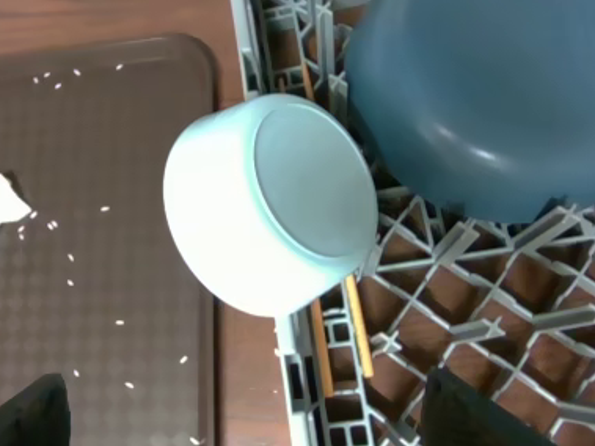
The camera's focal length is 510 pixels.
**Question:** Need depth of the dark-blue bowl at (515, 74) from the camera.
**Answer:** 296 mm

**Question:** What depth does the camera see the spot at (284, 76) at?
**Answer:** 412 mm

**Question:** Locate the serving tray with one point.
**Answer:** (109, 261)

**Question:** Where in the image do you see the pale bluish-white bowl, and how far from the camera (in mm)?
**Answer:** (273, 204), 226 mm

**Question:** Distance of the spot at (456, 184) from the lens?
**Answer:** 301 mm

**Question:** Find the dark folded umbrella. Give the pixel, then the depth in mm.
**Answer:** dark folded umbrella not found

